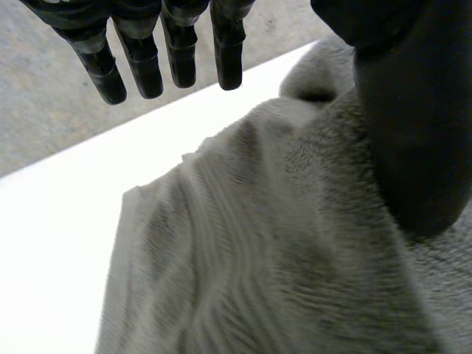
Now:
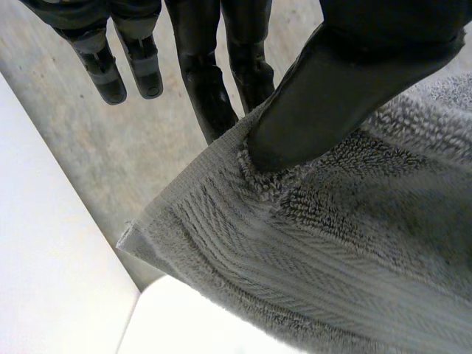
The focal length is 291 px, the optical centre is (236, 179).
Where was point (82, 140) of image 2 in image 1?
out of view
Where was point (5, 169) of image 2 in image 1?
out of view
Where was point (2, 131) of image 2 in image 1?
out of view
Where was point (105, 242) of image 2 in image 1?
out of view
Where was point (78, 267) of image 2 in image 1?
out of view
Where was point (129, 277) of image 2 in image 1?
out of view
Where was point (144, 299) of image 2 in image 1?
out of view
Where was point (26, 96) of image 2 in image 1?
out of view
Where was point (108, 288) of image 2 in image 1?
out of view
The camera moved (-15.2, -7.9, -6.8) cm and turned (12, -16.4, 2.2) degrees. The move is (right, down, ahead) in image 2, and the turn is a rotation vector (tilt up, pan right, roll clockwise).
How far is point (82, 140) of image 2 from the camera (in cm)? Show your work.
Same point in image 1: out of view, so can't triangulate
Depth by eye ≈ 66.5 cm
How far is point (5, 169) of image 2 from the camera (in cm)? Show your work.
Same point in image 1: out of view, so can't triangulate
Depth by eye ≈ 49.2 cm
